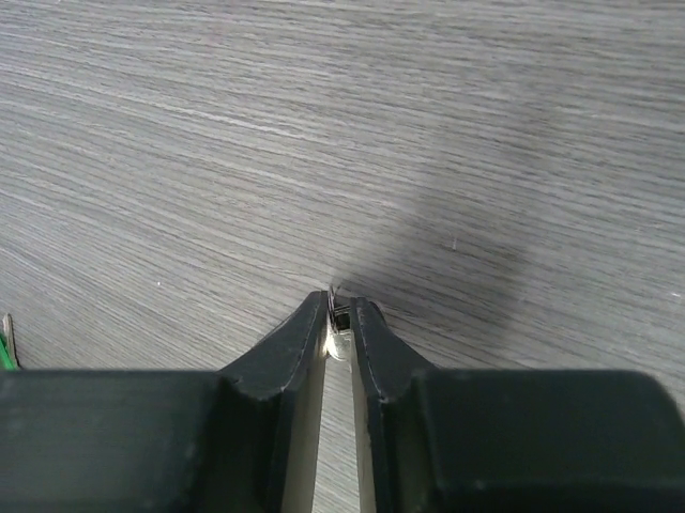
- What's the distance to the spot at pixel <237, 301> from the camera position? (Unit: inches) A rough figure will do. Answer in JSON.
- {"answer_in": 7}
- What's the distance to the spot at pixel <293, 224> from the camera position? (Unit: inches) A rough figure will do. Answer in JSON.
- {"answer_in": 6}
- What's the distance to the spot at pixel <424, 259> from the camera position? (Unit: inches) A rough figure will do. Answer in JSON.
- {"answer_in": 6}
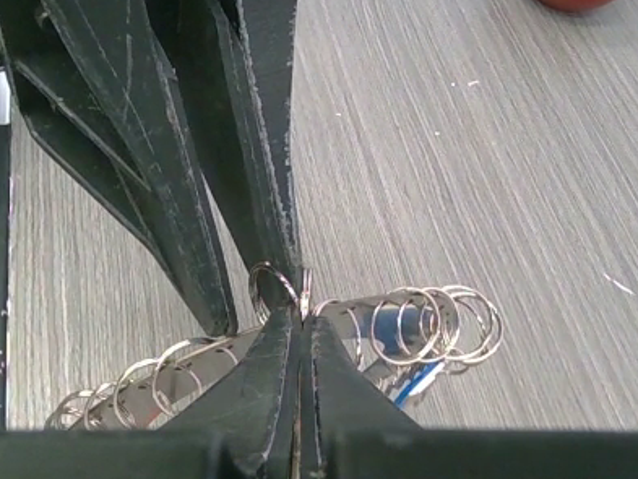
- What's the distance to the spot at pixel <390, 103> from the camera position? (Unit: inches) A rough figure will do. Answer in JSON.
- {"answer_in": 18}
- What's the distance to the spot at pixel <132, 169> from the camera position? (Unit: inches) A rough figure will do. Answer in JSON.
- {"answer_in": 6}
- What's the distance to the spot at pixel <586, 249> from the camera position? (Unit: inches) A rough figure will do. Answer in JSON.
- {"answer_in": 17}
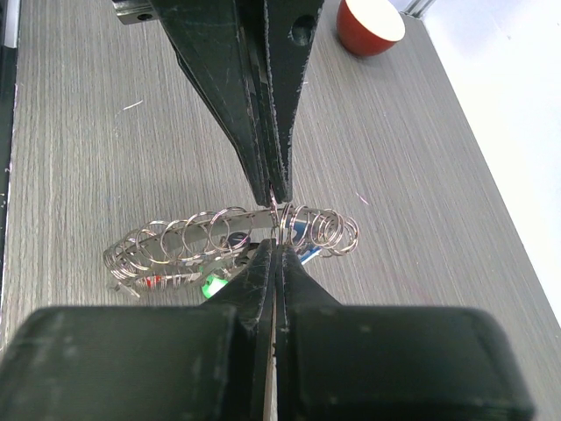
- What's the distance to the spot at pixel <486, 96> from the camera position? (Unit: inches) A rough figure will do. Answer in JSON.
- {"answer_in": 26}
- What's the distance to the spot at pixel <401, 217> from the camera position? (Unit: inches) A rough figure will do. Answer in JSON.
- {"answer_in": 19}
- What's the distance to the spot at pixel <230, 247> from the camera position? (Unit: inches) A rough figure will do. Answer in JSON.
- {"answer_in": 7}
